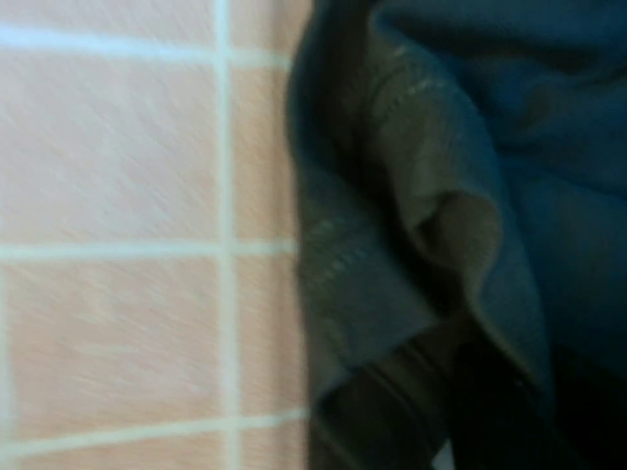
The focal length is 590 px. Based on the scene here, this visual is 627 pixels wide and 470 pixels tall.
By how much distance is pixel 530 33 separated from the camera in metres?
0.13

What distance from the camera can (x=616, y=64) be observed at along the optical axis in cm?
14.1

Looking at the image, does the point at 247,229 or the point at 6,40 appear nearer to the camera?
the point at 6,40

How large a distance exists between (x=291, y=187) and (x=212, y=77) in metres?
0.03

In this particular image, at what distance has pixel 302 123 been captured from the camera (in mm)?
129

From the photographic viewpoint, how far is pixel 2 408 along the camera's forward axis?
118 millimetres

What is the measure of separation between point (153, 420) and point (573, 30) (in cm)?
12.9

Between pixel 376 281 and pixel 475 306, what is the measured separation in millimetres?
20

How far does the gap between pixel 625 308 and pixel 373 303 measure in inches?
2.53

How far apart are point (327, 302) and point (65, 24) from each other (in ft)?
0.25

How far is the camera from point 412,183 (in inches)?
4.74

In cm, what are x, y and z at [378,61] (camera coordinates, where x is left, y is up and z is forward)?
(-1.4, 3.7, 12.6)

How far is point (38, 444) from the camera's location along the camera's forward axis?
0.400 feet

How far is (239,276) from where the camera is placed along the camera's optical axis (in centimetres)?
13.5

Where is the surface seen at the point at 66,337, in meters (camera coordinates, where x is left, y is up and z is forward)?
(0.052, -0.021, 0.122)

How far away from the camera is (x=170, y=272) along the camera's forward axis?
129 millimetres

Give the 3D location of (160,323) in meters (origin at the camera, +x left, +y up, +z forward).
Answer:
(0.034, -0.020, 0.129)

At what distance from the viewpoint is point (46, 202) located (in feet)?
0.39

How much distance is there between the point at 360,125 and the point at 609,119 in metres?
0.06
